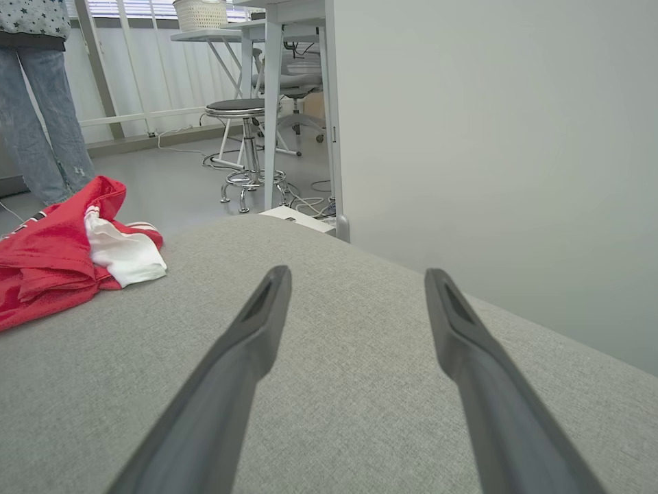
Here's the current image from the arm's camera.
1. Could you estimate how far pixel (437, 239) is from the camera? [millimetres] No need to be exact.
628
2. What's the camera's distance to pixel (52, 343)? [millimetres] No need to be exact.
322
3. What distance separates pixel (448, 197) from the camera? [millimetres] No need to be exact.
574
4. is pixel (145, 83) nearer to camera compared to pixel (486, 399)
no
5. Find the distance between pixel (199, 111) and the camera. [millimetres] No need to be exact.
2916
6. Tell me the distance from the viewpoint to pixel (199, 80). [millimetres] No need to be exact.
2870
